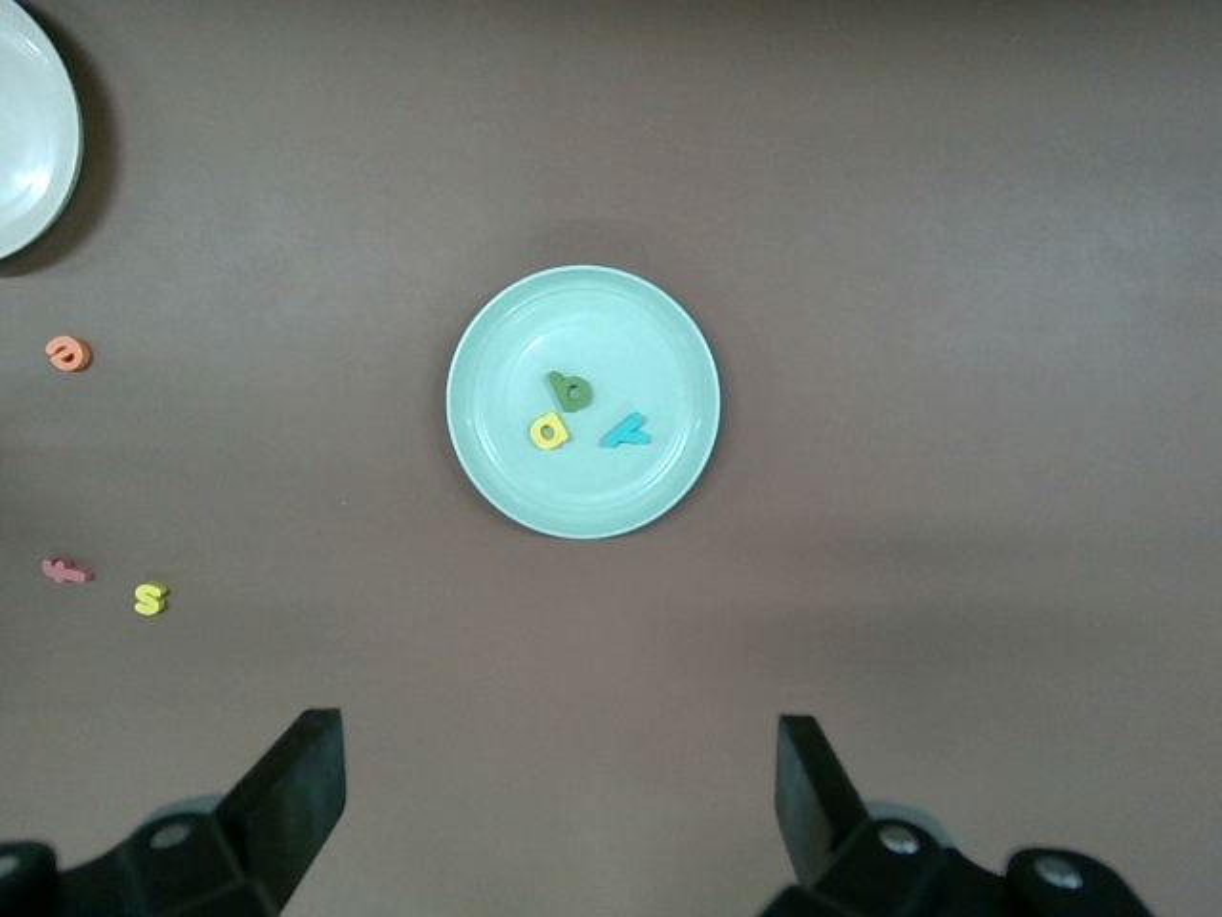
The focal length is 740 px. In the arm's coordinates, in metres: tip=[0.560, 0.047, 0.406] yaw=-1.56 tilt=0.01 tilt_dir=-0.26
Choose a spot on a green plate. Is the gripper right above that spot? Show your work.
Green plate: at (596, 325)
Where the gripper would land: (594, 485)
Offset right in the picture ≈ 0.003 m
Offset up in the picture ≈ 0.120 m
Picture right, in the arm's axes = (cos(yaw), sin(yaw)) = (cos(-1.56), sin(-1.56)) = (0.011, -1.000)
Picture up, in the arm's axes = (-sin(yaw), cos(yaw)) = (1.000, 0.011)
Move = offset right × picture right + offset up × picture up = 0.003 × (0.011, -1.000) + 0.120 × (1.000, 0.011) = (0.120, -0.002) m
New position = tip + move = (0.560, 0.047) + (0.120, -0.002) = (0.680, 0.045) m
Length of the move = √(0.120² + (-0.002)²) = 0.120 m
Lined up (within 0.02 m)? 0.120 ≥ 0.02, so no
